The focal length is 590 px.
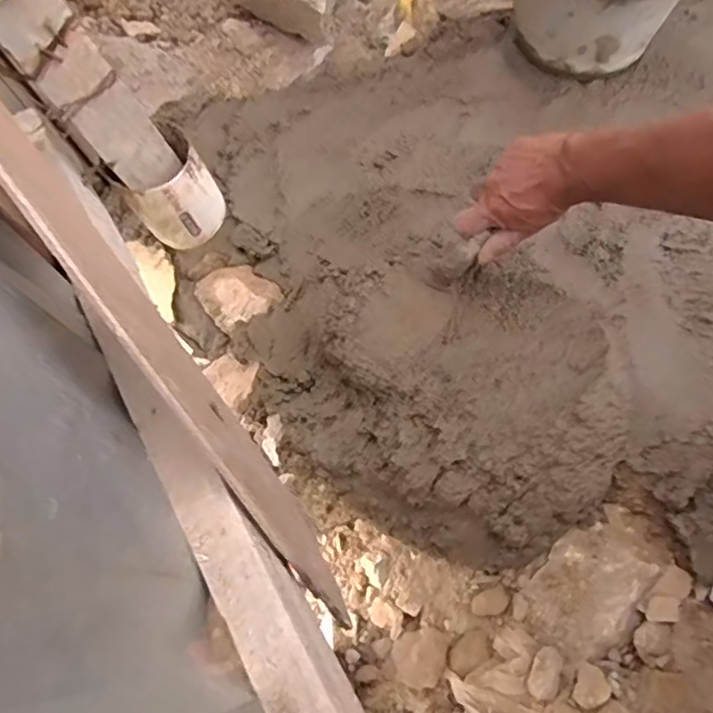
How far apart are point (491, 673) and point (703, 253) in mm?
477

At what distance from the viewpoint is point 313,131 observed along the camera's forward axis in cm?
74.1

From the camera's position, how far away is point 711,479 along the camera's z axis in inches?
20.18

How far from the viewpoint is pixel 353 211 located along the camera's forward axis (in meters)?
0.686

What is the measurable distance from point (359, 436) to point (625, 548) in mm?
273

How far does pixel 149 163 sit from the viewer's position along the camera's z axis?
64.0 centimetres

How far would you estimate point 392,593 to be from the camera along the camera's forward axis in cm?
55.8

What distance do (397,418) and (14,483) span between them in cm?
36.2

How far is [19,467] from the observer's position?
27.5cm

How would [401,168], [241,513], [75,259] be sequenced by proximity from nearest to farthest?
1. [75,259]
2. [241,513]
3. [401,168]

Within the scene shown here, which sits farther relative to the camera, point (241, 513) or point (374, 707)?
point (374, 707)

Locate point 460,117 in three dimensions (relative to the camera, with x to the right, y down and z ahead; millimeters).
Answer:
(131, -288, 718)

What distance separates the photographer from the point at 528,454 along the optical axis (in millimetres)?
505

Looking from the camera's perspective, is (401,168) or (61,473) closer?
(61,473)

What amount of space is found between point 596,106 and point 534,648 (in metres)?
0.613

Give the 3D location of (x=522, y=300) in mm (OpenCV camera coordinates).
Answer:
(175, -57, 597)

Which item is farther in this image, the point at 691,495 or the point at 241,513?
the point at 691,495

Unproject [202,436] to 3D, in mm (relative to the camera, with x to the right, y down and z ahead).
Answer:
(-99, 55, 415)

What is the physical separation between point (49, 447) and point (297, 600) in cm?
20.2

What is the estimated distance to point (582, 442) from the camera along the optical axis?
507mm

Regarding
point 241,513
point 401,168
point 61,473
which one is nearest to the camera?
point 61,473

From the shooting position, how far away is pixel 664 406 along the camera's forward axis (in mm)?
541

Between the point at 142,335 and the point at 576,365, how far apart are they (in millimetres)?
387
